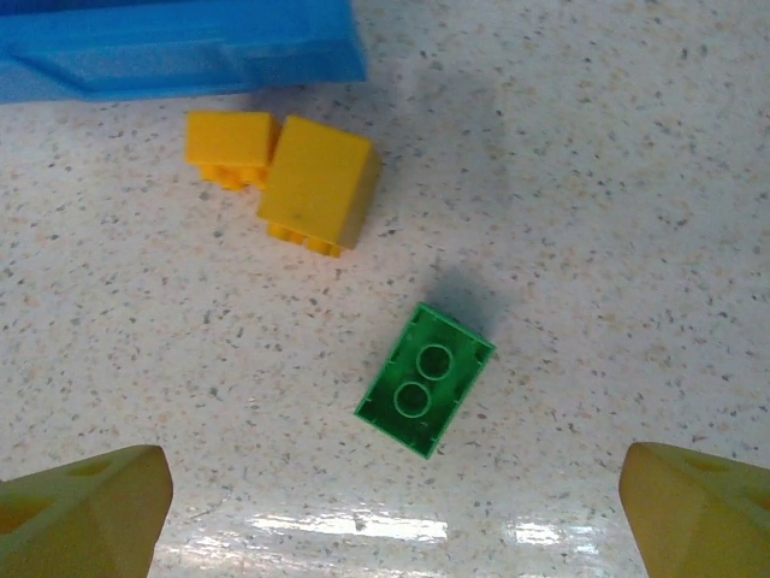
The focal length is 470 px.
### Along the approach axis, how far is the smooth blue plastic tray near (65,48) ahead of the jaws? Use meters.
Close to 0.101 m.

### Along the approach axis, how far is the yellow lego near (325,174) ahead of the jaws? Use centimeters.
9.6 cm in the pointing direction.

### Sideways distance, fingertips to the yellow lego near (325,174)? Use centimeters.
Approximately 2.3 cm left.

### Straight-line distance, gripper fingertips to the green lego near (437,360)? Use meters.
That's about 0.087 m.

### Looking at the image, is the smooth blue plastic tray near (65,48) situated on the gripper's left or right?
Left, judging by the image.

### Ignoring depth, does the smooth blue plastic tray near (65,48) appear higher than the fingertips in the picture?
Yes.

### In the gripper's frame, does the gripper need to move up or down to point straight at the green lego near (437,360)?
Go down.

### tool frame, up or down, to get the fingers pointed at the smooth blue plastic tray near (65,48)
The gripper should go up.

